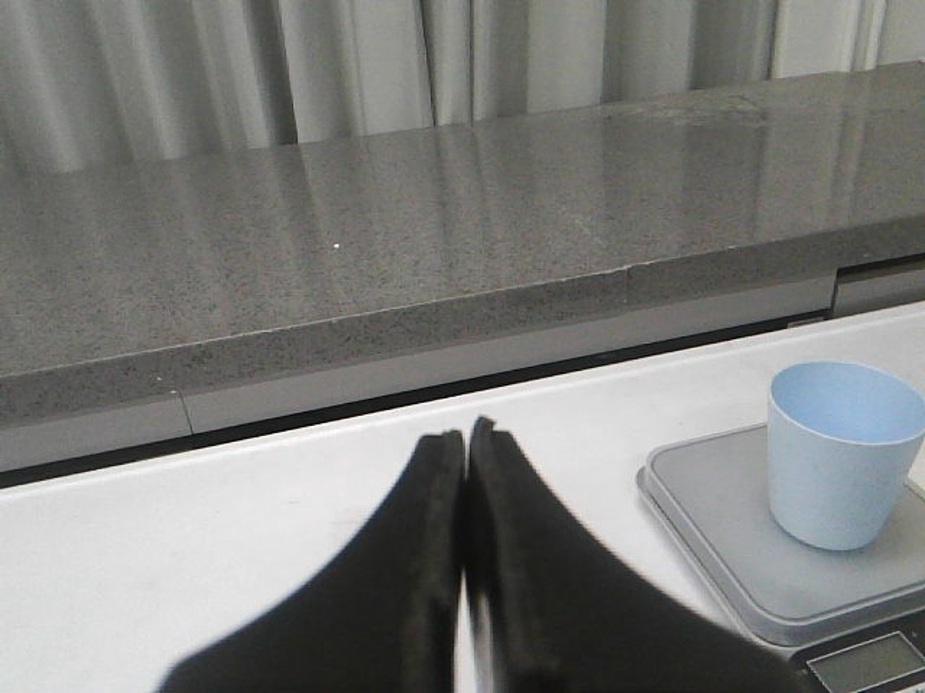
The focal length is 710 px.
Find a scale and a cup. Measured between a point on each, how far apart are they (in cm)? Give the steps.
Scale: pixel (843, 612), depth ~ 35.8 cm
Cup: pixel (846, 422), depth ~ 40.0 cm
Gap in the image plane ~ 9.2 cm
Depth gap = 40.0 - 35.8 = 4.2 cm
Total distance = sqrt(gap in the image plane**2 + depth gap**2) = sqrt(9.2**2 + 4.2**2) = 10.1 cm
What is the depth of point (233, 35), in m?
0.991
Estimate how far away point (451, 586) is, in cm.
8.4
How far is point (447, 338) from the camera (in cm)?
58.3
